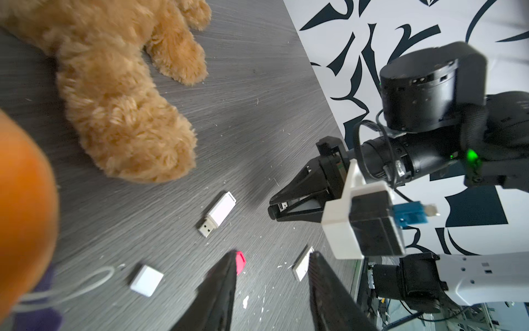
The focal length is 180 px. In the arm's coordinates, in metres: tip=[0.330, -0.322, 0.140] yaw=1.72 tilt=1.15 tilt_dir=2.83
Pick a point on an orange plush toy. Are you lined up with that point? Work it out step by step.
Orange plush toy: pixel (136, 136)
Spot straight below the gripper: (175, 264)
Gap right in the picture: about -0.068 m
Gap up in the picture: about 0.067 m
Picture right, in the arm's axes = (cos(yaw), sin(yaw)) = (cos(1.72), sin(1.72)) = (-0.149, 0.989)
Picture up, in the arm's axes = (-sin(yaw), cos(yaw)) = (-0.989, -0.149)
Move = gap right * picture right + gap up * picture up = -0.068 * (-0.149, 0.989) + 0.067 * (-0.989, -0.149) = (-0.056, -0.077) m
Target = tip + move = (0.330, -0.322) + (-0.056, -0.077) = (0.274, -0.399) m
Distance to move = sqrt((-0.056)^2 + (-0.077)^2) = 0.095 m
Lined up (within 0.02 m)? 0.095 >= 0.02, so no
